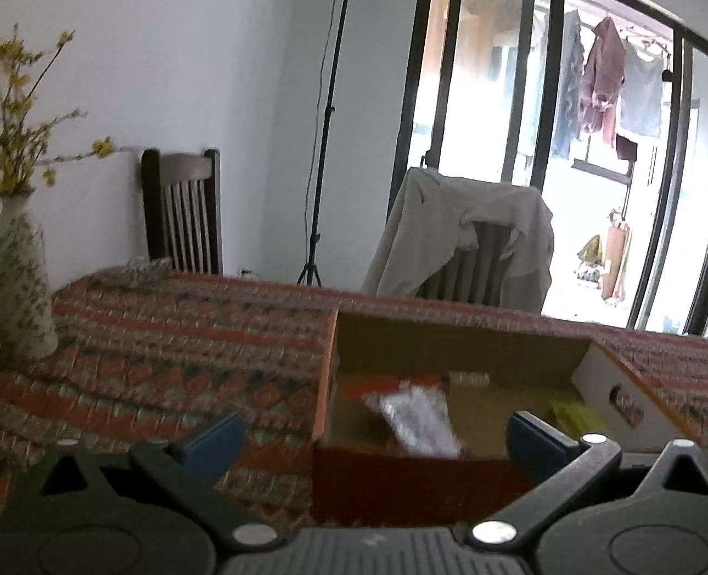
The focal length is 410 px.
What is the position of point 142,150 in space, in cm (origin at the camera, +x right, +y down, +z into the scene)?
(-45.8, -30.3, 77.4)

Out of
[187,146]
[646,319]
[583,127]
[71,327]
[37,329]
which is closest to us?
[37,329]

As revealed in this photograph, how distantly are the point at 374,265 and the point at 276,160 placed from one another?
2.889ft

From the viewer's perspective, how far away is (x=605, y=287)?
349.9cm

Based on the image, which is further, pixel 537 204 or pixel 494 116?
pixel 494 116

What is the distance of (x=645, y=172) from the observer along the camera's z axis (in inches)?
123.23

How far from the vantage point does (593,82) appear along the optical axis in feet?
7.401

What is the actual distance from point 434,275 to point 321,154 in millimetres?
775

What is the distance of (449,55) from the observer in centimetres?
178.4

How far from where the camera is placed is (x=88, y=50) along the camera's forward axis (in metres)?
0.497

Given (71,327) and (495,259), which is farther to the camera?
(495,259)

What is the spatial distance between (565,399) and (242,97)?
1.363 metres

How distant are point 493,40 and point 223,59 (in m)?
1.822

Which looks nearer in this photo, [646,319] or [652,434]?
[652,434]

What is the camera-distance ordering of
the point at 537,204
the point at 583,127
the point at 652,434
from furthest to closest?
1. the point at 583,127
2. the point at 537,204
3. the point at 652,434

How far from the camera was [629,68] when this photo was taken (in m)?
2.255

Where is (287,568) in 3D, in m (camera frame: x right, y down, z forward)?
(-0.010, 0.040, 0.048)

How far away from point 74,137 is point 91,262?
235mm

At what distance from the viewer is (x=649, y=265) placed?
207.1 cm

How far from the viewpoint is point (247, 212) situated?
1650 millimetres

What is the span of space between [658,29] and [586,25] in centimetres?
55.9

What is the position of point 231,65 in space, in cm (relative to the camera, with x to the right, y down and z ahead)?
(-40.1, -72.3, 115.5)

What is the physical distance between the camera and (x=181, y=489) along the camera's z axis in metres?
0.069
